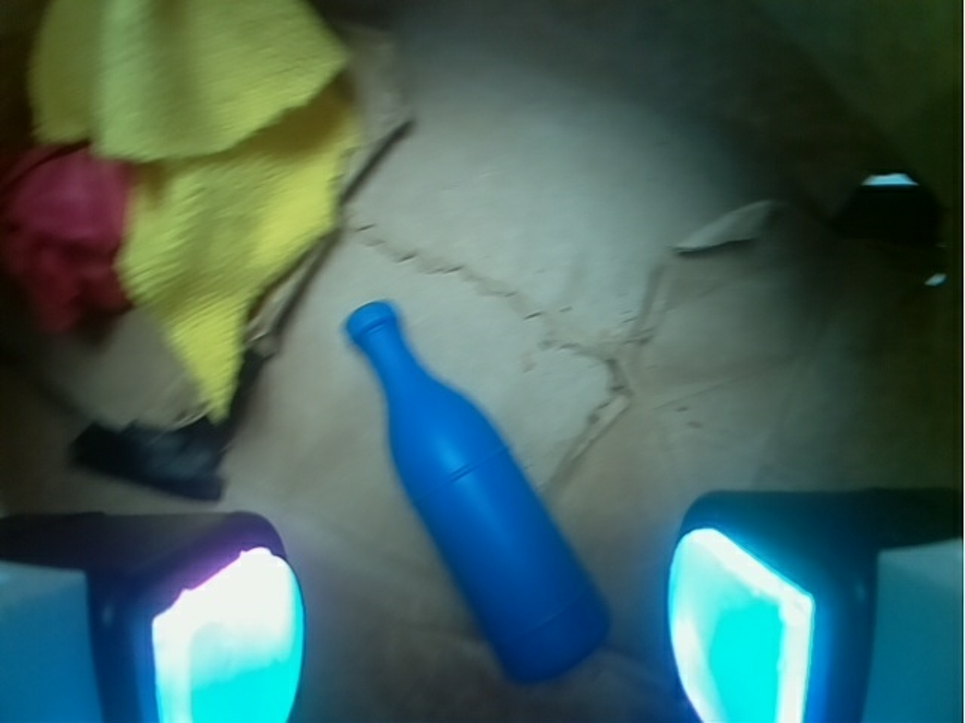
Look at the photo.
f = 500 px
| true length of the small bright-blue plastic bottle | 0.114 metres. |
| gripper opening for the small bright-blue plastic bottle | 0.030 metres. |
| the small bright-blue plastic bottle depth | 0.129 metres. |
